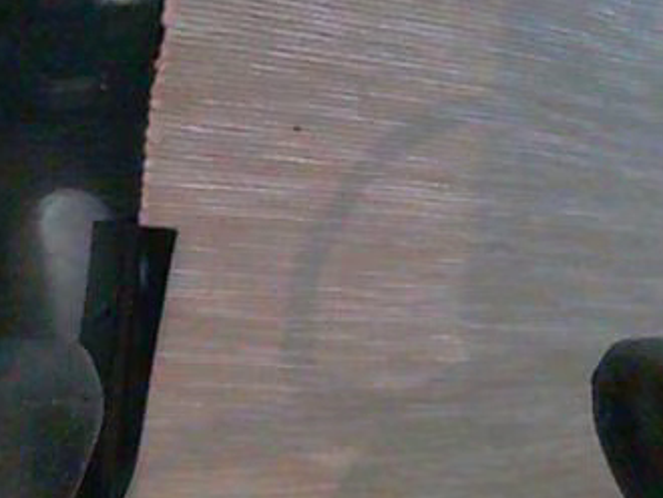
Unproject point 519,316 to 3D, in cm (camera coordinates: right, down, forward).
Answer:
(5.8, 2.1, 25.3)

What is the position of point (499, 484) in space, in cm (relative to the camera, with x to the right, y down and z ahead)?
(6.0, 8.4, 29.1)

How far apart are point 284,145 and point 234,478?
102 mm

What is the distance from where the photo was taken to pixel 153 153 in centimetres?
18.0

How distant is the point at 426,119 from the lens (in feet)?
0.673

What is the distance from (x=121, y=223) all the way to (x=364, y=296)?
0.071 meters

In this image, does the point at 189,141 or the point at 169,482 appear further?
the point at 169,482

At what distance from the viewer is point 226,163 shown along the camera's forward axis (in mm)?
188

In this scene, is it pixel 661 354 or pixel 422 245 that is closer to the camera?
pixel 661 354

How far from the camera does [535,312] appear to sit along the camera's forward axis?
0.839ft

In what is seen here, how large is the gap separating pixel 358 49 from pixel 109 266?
0.248ft

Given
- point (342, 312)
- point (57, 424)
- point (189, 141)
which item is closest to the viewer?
point (57, 424)

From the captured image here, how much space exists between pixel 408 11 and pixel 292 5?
29 mm

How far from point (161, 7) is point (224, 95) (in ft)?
0.077

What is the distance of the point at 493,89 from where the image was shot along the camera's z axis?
0.210m

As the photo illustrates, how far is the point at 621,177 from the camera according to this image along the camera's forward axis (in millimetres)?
247

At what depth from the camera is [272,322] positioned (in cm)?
21.3

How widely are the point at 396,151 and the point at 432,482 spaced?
12.4 cm

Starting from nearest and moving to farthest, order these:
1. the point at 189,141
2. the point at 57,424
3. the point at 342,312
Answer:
1. the point at 57,424
2. the point at 189,141
3. the point at 342,312

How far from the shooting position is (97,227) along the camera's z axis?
0.597 ft

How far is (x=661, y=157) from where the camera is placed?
25.2 cm

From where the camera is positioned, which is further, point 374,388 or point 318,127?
point 374,388

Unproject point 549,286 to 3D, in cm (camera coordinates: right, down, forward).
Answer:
(6.7, 1.2, 25.3)
